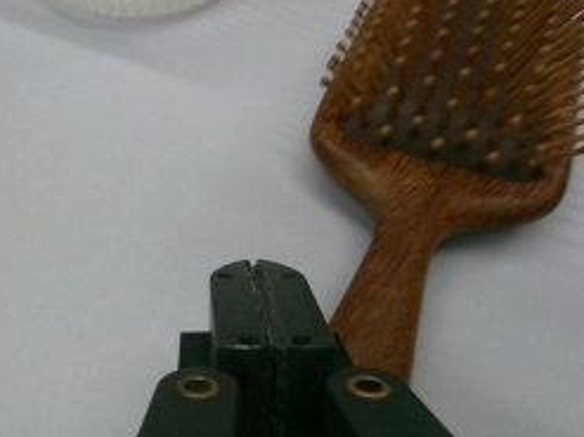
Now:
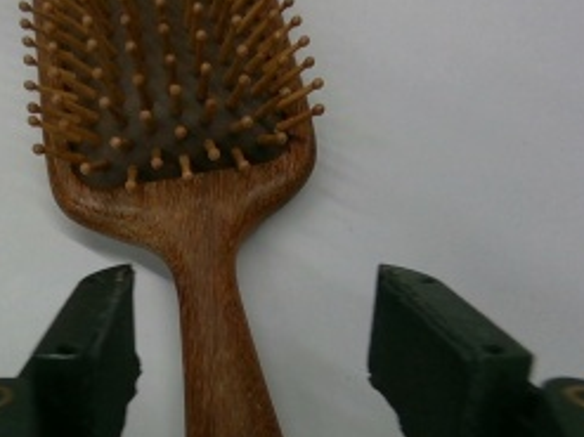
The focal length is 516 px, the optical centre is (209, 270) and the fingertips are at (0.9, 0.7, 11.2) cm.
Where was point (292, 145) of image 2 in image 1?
[541, 177]
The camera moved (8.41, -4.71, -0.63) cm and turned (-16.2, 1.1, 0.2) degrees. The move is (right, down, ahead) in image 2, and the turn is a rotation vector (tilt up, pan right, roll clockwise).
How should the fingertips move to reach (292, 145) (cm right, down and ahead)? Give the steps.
Match in image 1: (541, 177)
Lens distortion: small
Without the rotation = (541, 177) rotated by (16.2, -1.1, -0.2) degrees = (558, 15)
Shift in x = 558 - 292 = 266 px
Pixels from centre = 558 - 209 = 349 px
Depth = (focal length * move right - pixels from centre * move ahead) / shift = (516 * 8.41 - 349 * (-0.63)) / 266 = (4339.56 - (-219.87)) / 266 = 4559.43 / 266 = 17.1 cm
Right of the camera = (x - centre x) * depth / focal length = (292 - 209) * 17.1 / 516 = 2.8 cm
Down from the camera = (y - centre y) * depth / focal length = (145 - 270) * 17.1 / 516 = -4.1 cm
From the fingertips = (right, down, depth) - fingertips = (2.8, -4.1, 17.1) - (0.9, 0.7, 11.2) = (1.9, -4.8, 5.9) cm
Between the fingers? no
